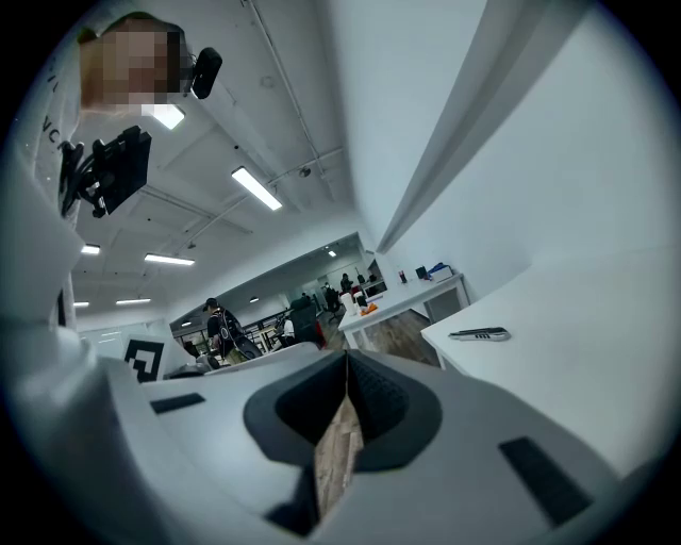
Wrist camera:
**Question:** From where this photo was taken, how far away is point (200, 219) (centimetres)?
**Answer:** 279 centimetres

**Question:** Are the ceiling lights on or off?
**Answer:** The ceiling lights are on.

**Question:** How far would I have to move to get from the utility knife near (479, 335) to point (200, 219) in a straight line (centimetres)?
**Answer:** 453 centimetres

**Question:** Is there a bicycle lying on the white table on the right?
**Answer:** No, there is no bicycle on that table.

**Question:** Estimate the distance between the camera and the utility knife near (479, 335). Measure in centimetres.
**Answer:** 30 centimetres

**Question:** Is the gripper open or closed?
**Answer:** The gripper looks closed, with the tips of its jaws together.

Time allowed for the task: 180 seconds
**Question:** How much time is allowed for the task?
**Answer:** The task is allowed 180 seconds.

